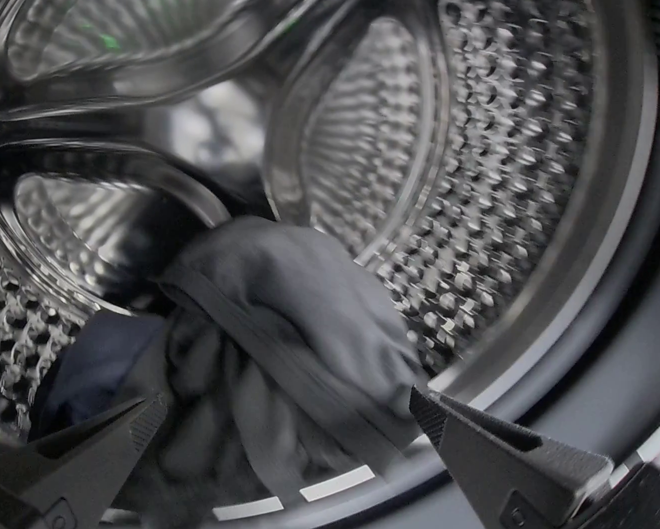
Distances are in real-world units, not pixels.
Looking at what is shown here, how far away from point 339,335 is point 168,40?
0.747ft

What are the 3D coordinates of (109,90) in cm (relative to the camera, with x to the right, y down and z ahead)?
(-15.9, -13.5, 12.8)

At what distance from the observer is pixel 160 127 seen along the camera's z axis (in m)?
0.159

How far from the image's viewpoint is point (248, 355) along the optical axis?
10.5 centimetres

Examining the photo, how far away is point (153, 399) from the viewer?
0.077m

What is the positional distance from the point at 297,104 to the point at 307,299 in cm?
16.6

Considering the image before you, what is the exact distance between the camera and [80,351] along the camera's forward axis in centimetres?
10.6

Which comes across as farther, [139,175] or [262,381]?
[139,175]

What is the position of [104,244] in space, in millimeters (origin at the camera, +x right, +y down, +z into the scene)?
(-220, -20, 196)

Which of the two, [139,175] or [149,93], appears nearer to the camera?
[149,93]

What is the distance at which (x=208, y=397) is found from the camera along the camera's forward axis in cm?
10.1

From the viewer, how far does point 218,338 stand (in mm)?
111

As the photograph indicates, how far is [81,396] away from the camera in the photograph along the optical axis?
0.090 meters

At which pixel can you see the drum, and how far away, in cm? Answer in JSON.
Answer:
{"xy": [503, 130], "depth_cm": 21.6}

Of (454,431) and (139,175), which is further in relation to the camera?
(139,175)

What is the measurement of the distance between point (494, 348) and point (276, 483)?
0.432 ft

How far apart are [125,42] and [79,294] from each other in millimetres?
251

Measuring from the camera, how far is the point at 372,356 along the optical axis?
0.110m
